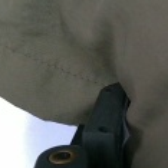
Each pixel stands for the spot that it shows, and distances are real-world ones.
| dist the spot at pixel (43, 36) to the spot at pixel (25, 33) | 0.3 inches |
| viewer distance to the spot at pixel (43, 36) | 4.9 inches |
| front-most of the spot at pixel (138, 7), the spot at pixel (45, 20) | the spot at pixel (138, 7) |
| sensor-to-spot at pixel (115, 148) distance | 3.2 inches |
